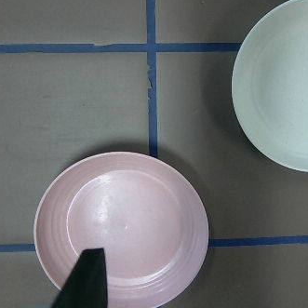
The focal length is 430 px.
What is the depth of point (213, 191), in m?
0.53
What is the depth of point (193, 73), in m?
0.50
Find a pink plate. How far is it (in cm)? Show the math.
Position in the image: (122, 231)
Edge pixels: (45, 192), (199, 269)
Apparent size = sqrt((199 - 45)^2 + (269 - 192)^2) = 172 px
Real size ≈ 20.8 cm
Distance from the camera = focal length * real size / apparent size = 430 * 20.8 / 172 = 52.0 cm
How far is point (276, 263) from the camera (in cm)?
54.9
